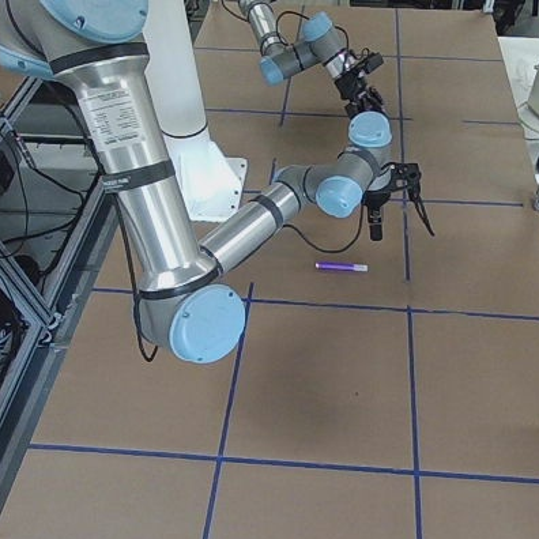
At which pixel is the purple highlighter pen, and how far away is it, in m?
(320, 264), 1.315 m
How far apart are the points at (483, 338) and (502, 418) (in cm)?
20.5
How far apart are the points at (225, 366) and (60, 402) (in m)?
0.360
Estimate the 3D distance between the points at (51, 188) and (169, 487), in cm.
214.2
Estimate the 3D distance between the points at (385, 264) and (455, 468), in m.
0.550
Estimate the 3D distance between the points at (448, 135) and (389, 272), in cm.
62.8
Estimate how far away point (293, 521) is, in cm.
95.4
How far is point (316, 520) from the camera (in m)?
0.955
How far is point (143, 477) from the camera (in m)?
1.003
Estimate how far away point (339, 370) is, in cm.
114.1
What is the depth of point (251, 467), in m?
1.013
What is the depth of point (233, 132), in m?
1.647
